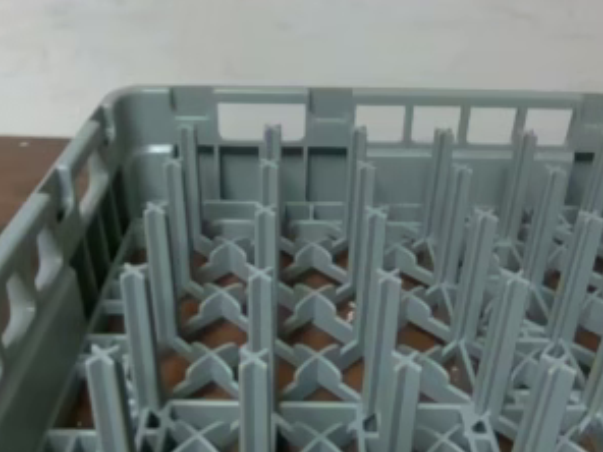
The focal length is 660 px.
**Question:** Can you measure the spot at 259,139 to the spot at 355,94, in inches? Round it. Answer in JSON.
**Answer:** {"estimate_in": 3}

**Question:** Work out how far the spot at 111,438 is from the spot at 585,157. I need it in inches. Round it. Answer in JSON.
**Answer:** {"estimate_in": 15}

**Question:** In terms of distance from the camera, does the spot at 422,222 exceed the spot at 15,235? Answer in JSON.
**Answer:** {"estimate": true}

